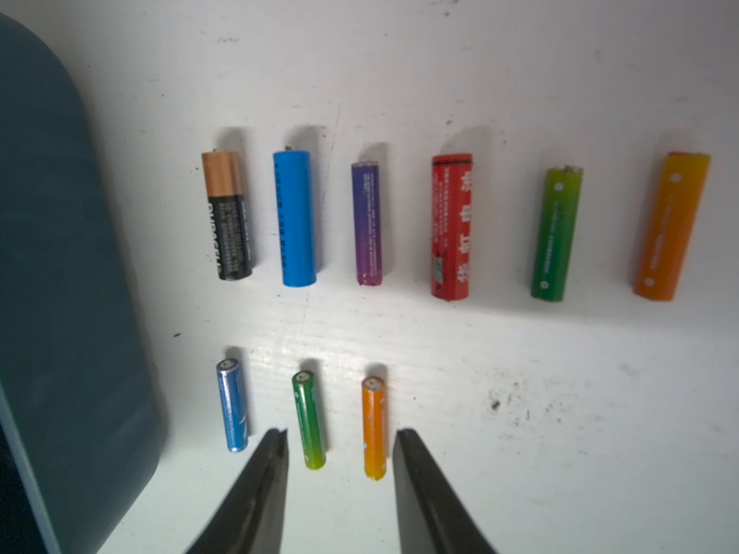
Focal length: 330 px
In this wrist-cam shot, is the small green battery at pixel (562, 178) on the left or the right side of the fingers?

right

Give me the in-plane correction for aiming the gripper at the blue battery at pixel (291, 162).

left by 2 centimeters / up by 7 centimeters

How far is the orange battery at pixel (685, 168) from my fingertips?

13 centimeters

Teleop check: in the wrist view, should I jog up or down to line up with the small green battery at pixel (562, 178), and how far?

up by 6 centimeters

